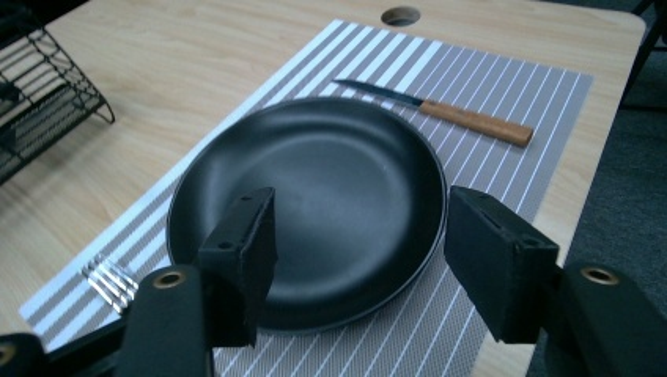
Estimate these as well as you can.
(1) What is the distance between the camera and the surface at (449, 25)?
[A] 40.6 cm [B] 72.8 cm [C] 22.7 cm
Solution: [A] 40.6 cm
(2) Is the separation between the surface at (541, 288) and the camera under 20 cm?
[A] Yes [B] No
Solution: [A] Yes
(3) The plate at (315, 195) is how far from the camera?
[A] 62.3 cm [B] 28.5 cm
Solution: [B] 28.5 cm
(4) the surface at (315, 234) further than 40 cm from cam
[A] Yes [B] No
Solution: [B] No
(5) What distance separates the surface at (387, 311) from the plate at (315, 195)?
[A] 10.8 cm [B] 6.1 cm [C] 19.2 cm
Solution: [A] 10.8 cm
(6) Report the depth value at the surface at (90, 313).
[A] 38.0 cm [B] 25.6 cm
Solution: [B] 25.6 cm
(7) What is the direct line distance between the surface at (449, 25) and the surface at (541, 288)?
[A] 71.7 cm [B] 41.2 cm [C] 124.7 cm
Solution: [B] 41.2 cm
